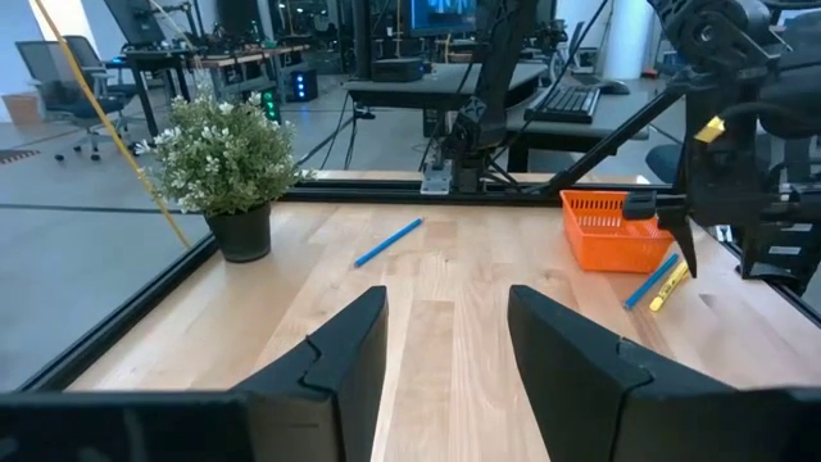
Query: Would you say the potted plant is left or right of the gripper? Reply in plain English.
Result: In this image, the potted plant sits on the gripper's left.
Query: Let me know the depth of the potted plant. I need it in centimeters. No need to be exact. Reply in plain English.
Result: The depth of the potted plant is 47 cm.
